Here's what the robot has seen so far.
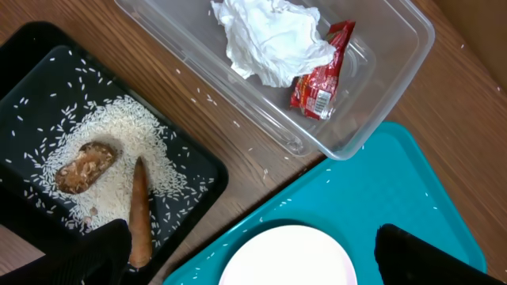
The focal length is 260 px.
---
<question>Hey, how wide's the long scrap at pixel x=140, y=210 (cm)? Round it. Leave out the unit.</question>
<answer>2</answer>
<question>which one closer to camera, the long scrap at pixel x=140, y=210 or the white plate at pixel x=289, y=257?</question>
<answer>long scrap</answer>
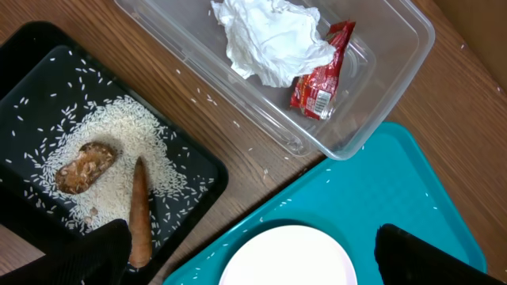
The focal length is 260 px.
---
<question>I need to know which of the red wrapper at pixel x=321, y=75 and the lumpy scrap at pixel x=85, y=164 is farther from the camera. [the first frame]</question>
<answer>red wrapper</answer>
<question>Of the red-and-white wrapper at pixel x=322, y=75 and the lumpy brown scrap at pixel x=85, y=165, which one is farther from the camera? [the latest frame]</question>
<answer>red-and-white wrapper</answer>
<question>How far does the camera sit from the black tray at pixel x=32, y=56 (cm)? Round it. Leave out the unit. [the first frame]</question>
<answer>29</answer>
